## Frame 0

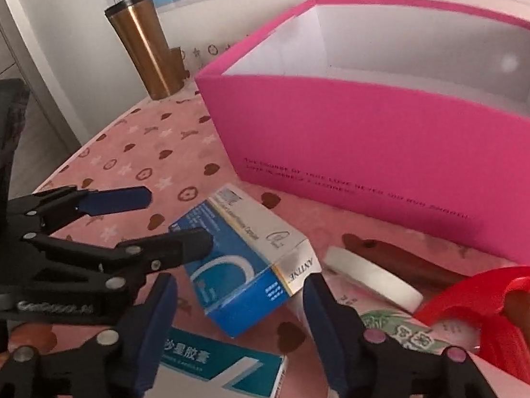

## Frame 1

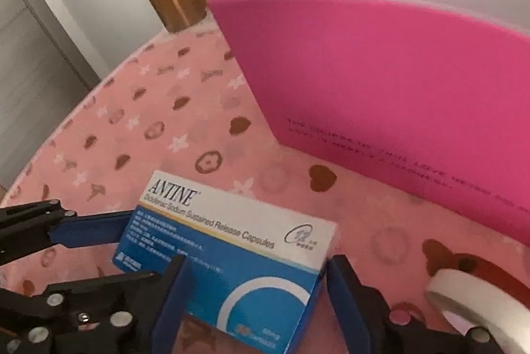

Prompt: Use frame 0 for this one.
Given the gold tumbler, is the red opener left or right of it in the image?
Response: right

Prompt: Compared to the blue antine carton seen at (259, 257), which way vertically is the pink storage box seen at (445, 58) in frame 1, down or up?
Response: up

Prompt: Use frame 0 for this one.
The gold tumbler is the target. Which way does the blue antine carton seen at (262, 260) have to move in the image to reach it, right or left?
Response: left

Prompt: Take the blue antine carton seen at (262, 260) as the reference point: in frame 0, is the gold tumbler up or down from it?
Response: up

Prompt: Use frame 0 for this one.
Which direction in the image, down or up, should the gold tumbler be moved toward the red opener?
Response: down

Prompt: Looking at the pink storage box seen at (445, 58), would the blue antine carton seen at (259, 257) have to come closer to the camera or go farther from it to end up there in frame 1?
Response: closer

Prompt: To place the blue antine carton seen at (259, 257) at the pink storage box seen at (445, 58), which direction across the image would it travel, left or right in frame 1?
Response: right

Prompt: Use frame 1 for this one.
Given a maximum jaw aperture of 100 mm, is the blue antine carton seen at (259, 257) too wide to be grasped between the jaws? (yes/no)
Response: no

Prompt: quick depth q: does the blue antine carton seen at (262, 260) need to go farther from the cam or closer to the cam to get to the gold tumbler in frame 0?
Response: farther

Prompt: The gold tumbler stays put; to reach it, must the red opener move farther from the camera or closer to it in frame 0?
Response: farther

